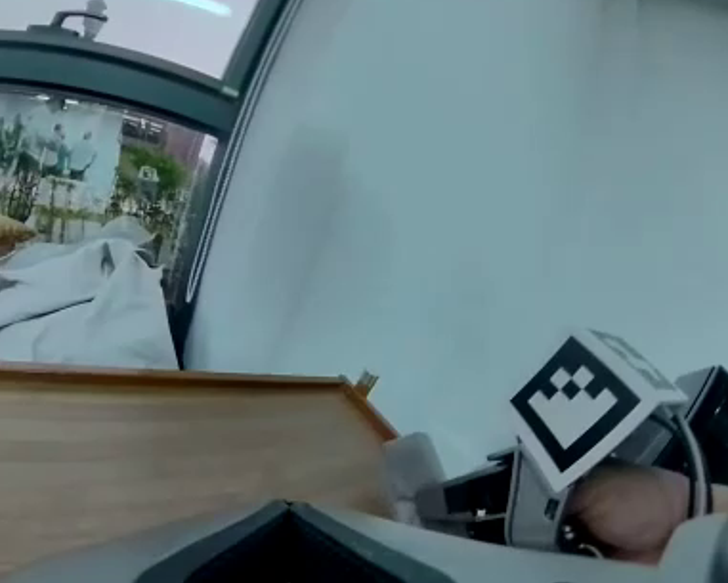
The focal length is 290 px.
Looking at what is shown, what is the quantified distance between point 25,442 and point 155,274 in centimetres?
39.1

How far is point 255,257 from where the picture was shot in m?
0.51

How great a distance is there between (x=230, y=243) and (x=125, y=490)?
19.74 inches

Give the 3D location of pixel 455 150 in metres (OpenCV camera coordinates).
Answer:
(0.124, -0.187, 0.388)

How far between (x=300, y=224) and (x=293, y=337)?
7.33 inches

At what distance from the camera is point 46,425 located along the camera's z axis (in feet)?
0.37

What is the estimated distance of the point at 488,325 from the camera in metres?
0.35

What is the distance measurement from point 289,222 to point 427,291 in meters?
0.25

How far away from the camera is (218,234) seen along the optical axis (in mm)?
569

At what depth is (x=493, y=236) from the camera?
359 millimetres

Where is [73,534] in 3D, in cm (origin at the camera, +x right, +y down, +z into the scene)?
(-16.0, 13.3, 6.9)

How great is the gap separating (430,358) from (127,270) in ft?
1.54

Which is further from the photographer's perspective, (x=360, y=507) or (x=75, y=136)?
(x=75, y=136)

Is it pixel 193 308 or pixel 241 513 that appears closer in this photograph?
pixel 241 513

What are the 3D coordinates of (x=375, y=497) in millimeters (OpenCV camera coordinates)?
(21, 193, 234)

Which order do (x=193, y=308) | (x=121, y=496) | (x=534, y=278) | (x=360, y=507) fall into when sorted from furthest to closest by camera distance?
(x=193, y=308) > (x=534, y=278) > (x=360, y=507) > (x=121, y=496)

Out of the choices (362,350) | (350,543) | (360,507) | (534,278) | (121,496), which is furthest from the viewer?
(362,350)

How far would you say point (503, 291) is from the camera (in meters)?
0.34

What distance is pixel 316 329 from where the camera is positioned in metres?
0.45

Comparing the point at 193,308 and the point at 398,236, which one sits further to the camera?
the point at 193,308

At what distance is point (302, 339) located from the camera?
0.46m

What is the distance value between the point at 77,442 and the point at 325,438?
0.24 metres

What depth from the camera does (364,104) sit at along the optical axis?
460 millimetres
